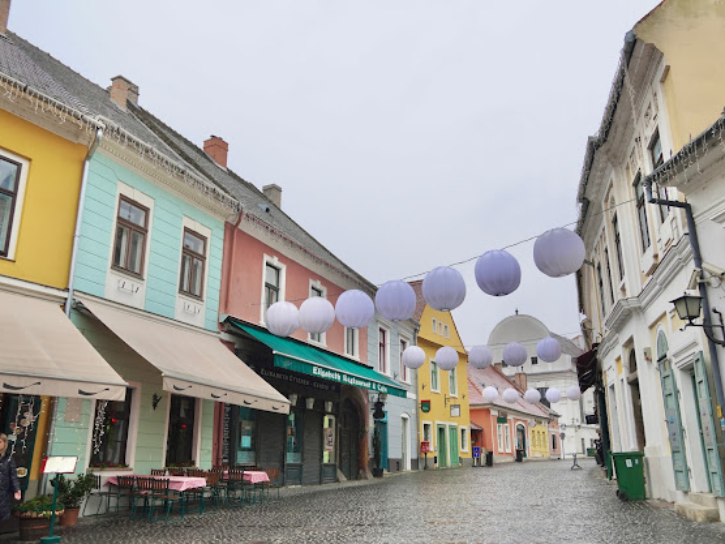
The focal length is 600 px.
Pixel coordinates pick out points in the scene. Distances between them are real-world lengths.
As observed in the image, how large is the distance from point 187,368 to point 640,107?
384 inches

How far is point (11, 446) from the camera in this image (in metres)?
9.36

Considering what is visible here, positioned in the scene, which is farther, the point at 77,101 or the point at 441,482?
the point at 441,482

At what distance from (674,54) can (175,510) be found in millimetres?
11823

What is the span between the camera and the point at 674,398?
34.2 ft

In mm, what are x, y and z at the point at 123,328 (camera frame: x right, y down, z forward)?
(-4328, 1016, 10935)

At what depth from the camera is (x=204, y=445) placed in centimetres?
1352

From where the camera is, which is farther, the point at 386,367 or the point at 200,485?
the point at 386,367

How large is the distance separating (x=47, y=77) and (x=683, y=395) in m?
13.4

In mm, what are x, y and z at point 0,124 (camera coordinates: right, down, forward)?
(-5962, -2428, 9993)

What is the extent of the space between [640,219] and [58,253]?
11313 mm

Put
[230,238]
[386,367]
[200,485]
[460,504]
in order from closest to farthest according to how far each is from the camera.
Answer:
[200,485], [460,504], [230,238], [386,367]

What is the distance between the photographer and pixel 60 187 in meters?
10.9

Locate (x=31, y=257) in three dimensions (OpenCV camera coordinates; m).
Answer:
(-5.55, -0.24, 10.18)

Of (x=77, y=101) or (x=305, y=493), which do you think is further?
(x=305, y=493)

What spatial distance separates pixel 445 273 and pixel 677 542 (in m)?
5.14

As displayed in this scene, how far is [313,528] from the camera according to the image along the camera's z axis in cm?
899

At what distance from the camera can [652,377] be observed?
12.4 meters

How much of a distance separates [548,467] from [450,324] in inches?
360

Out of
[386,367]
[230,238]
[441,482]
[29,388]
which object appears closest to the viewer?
[29,388]

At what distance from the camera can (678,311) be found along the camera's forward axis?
8256mm

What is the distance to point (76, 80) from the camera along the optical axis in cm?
1553

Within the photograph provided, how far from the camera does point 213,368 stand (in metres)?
12.2
